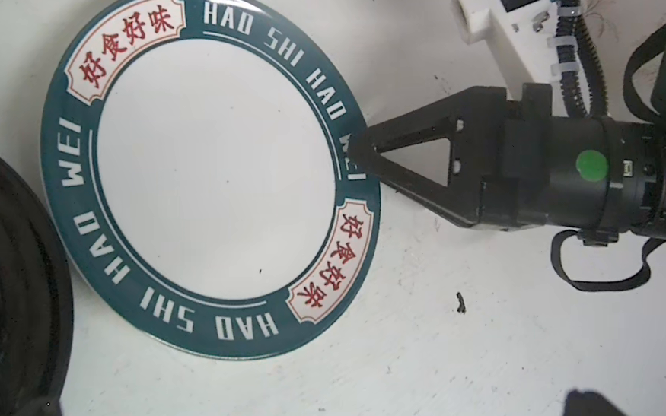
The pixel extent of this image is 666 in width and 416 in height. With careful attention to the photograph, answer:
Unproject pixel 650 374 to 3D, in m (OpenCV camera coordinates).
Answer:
(0.269, 0.129, 0.469)

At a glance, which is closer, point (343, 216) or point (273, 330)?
point (273, 330)

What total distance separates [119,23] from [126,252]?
0.332ft

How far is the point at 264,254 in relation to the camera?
0.862 feet

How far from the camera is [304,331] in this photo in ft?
0.83

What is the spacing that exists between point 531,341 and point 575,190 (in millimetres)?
166

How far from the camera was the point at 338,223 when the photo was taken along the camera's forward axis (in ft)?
0.96

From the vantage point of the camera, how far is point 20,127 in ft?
0.69

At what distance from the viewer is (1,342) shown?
182 millimetres

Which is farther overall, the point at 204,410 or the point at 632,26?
the point at 632,26

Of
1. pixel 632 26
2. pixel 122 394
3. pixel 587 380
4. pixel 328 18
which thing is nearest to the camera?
pixel 122 394

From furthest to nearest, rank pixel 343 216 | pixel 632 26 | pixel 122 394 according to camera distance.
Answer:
1. pixel 632 26
2. pixel 343 216
3. pixel 122 394

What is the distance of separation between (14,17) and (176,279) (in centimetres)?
13.3

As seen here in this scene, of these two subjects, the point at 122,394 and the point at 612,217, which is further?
the point at 612,217

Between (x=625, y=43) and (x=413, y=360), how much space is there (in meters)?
0.53

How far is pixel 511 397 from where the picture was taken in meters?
0.36

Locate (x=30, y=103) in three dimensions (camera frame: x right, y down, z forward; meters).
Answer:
(-0.132, -0.043, 0.216)

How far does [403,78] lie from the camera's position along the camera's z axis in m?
0.37

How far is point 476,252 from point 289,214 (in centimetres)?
15.9

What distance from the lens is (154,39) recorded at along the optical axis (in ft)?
0.81

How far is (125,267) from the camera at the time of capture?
21.5cm

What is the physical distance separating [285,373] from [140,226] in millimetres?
98

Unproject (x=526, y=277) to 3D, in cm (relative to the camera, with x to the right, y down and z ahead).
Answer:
(14.4, 4.6, 40.0)
